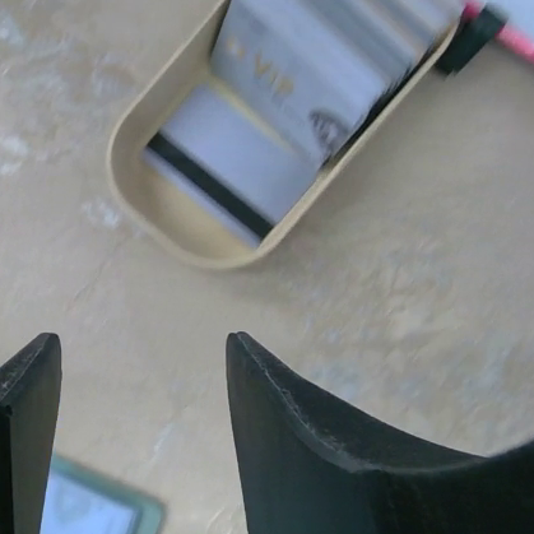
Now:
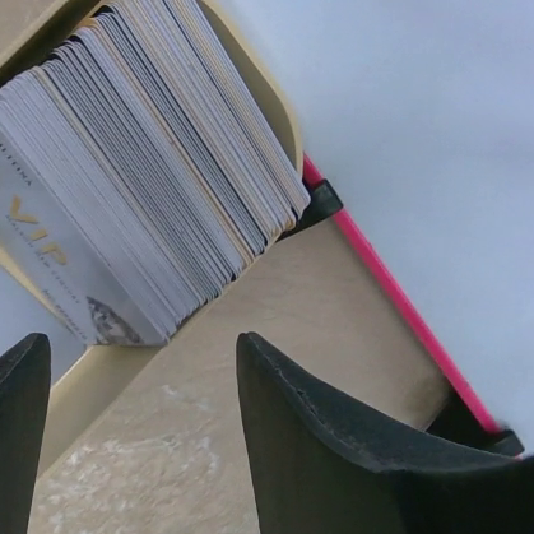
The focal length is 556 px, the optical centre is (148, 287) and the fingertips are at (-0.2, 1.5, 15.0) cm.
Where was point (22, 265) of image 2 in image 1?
[266, 117]
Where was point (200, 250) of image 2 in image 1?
[379, 52]
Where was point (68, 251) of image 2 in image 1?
[292, 78]
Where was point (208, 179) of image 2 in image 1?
[377, 4]
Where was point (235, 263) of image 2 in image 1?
[406, 57]
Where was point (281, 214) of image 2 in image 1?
[437, 19]
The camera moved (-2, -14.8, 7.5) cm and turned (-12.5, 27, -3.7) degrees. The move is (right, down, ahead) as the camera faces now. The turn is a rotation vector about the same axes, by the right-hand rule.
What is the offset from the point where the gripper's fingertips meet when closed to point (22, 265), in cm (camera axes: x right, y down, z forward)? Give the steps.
Same point in image 1: (266, 117)
Lens distortion: small
With the camera's turn undone = (266, 117) rotated by (12.5, -27, 3.7) degrees = (13, -31)
Shift in y = -31 − 265 = -296 px
Pixels from centre = -31 − 287 = -318 px
Depth = (focal length × move down − pixels from centre × move ahead) / shift = (556 × (-14.8) − (-318) × 7.5) / (-296) = (-8228.8 − (-2385)) / (-296) = -5843.8 / (-296) = 19.7 cm
Right of the camera = (x − centre x) × depth / focal length = (22 − 148) × 19.7 / 556 = -4.5 cm
Down from the camera = (y − centre y) × depth / focal length = (265 − 287) × 19.7 / 556 = -0.8 cm
From the fingertips = (right, down, depth) − fingertips = (-4.5, -0.8, 19.7) − (-0.2, 1.5, 15.0) = (-4.3, -2.3, 4.7) cm
Between the fingers? no
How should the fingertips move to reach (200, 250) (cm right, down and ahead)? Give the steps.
Same point in image 1: (379, 52)
Lens distortion: small
With the camera's turn undone = (379, 52) rotated by (12.5, -27, 3.7) degrees = (133, -72)
Shift in y = -72 − 250 = -322 px
Pixels from centre = -72 − 287 = -359 px
Depth = (focal length × move down − pixels from centre × move ahead) / shift = (556 × (-14.8) − (-359) × 7.5) / (-322) = (-8228.8 − (-2692.5)) / (-322) = -5536.3 / (-322) = 17.2 cm
Right of the camera = (x − centre x) × depth / focal length = (200 − 148) × 17.2 / 556 = 1.6 cm
Down from the camera = (y − centre y) × depth / focal length = (250 − 287) × 17.2 / 556 = -1.1 cm
From the fingertips = (right, down, depth) − fingertips = (1.6, -1.1, 17.2) − (-0.2, 1.5, 15.0) = (1.8, -2.6, 2.2) cm
Between the fingers? no
